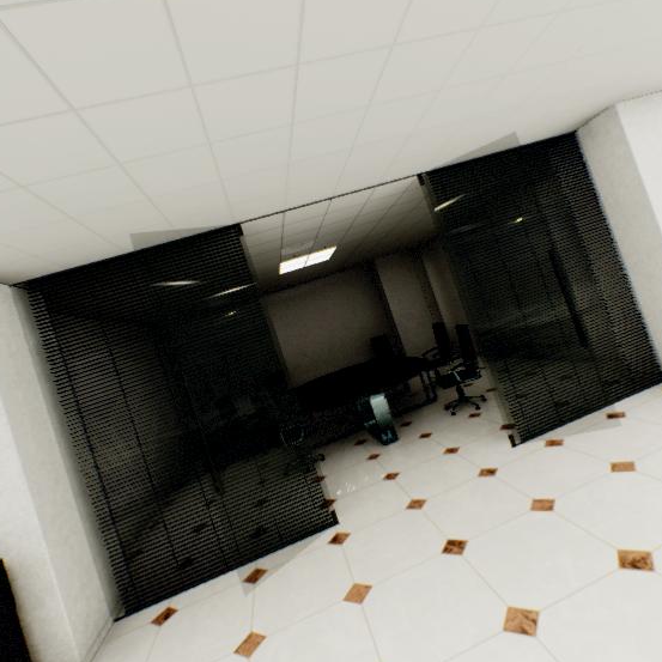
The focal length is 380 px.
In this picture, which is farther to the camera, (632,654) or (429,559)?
(429,559)

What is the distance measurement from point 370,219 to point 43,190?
389cm

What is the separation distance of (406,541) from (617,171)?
4.26 m

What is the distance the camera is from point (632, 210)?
3975 millimetres

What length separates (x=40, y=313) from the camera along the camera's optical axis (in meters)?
3.69

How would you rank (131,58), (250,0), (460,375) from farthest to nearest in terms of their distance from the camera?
(460,375) > (131,58) > (250,0)

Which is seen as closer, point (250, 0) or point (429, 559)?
point (250, 0)

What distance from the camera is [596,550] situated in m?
2.36

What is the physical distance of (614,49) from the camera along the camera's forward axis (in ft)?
8.55

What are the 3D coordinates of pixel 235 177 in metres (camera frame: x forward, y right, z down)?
(2.69, -0.68, -1.11)

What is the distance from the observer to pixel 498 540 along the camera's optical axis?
2729 millimetres

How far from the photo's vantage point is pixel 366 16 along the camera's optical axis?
1.58 metres

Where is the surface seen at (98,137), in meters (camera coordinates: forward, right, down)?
(1.82, -1.12, -0.94)

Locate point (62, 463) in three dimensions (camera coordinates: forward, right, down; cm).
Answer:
(336, -228, 112)

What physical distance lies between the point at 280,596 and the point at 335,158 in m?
3.33

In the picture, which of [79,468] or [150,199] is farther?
[79,468]

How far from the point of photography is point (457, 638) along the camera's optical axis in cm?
211

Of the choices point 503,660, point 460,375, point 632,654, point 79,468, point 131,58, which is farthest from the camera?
point 460,375

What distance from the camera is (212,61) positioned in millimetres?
1569

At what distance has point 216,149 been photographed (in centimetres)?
225

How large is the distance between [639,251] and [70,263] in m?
5.66

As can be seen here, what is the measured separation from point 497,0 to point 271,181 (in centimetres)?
180

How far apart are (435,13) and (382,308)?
27.3 ft
